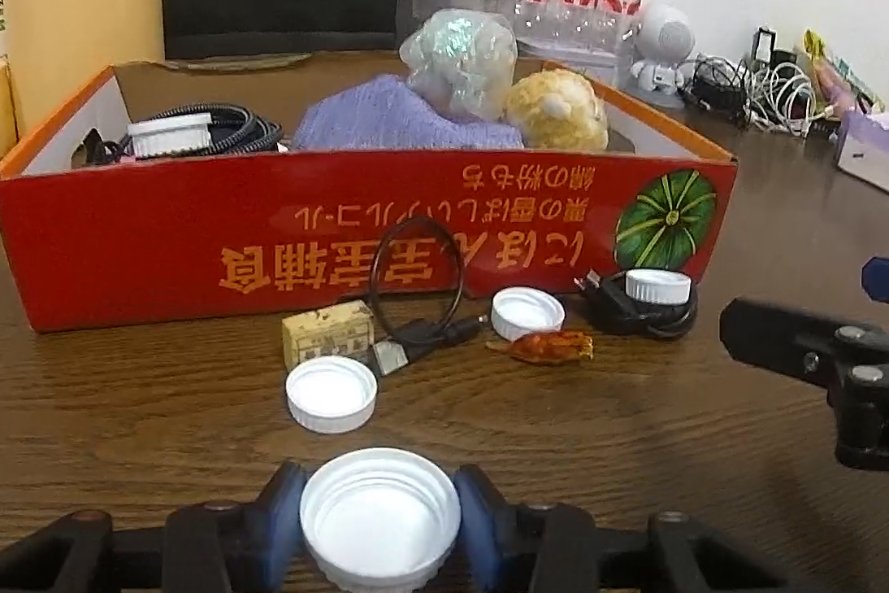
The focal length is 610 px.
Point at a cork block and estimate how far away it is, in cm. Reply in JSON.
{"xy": [327, 333], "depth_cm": 20.9}
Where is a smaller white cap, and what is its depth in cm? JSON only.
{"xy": [331, 394], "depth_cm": 19.8}
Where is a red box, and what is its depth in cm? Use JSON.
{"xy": [354, 240], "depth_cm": 23.4}
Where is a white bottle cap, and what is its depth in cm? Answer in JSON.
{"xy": [380, 522], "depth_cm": 13.7}
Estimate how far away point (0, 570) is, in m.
0.072
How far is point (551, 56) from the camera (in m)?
0.576
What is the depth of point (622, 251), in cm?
26.5
